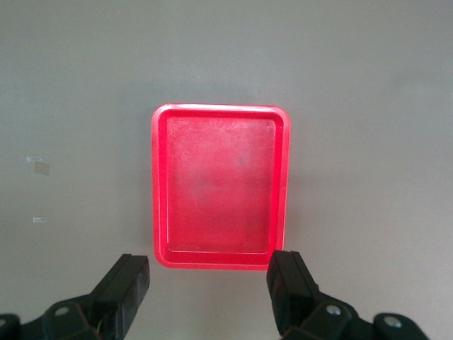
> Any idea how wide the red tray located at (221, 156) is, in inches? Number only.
10.3
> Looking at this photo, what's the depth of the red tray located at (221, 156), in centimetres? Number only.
55.6
